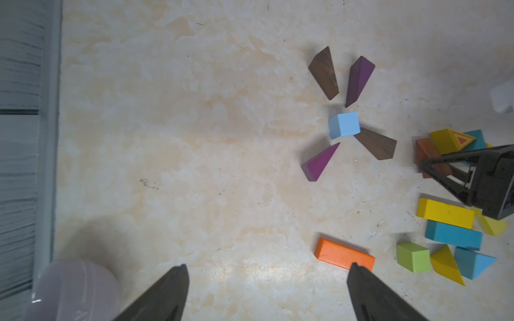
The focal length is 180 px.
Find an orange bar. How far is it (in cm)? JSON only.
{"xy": [332, 253], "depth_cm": 26.5}
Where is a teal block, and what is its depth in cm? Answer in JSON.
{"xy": [445, 233], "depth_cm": 28.3}
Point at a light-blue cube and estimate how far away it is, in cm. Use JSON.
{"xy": [343, 124], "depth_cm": 25.5}
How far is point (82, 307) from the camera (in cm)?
17.2
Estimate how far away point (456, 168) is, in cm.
25.2
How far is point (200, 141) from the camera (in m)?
0.260
